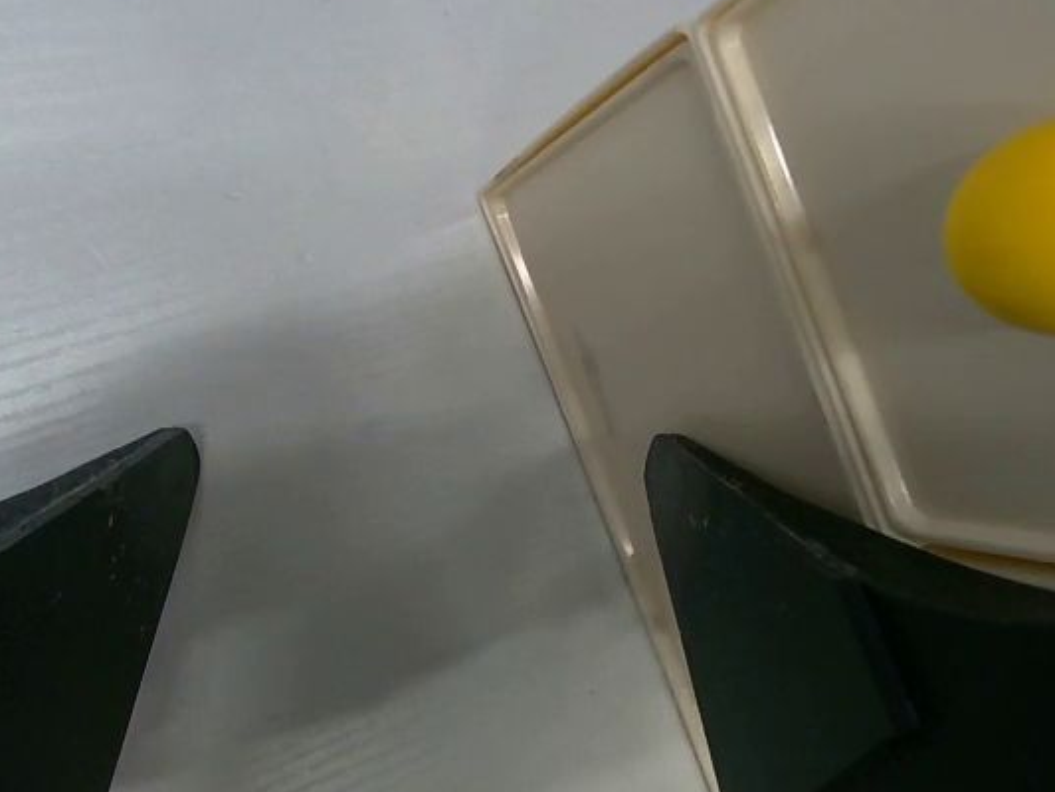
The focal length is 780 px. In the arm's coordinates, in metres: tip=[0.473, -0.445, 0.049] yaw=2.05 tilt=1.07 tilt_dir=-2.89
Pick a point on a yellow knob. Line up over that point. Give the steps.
Yellow knob: at (1018, 220)
Going straight down, the gripper lands at: (400, 450)
Gap right in the image ~ 0.018 m
Gap up in the image ~ 0.017 m
Image right, in the arm's axes = (cos(yaw), sin(yaw)) = (cos(2.05), sin(2.05)) = (-0.461, 0.887)
Image up, in the arm's axes = (-sin(yaw), cos(yaw)) = (-0.887, -0.461)
Move = gap right * image right + gap up * image up = 0.018 * (-0.461, 0.887) + 0.017 * (-0.887, -0.461) = (-0.023, 0.008) m
Goal = tip + move = (0.473, -0.445) + (-0.023, 0.008) = (0.450, -0.437) m
Length of the move = sqrt((-0.023)**2 + 0.008**2) = 0.024 m
Lined up already (within 0.02 m)? 0.024 >= 0.02, so no
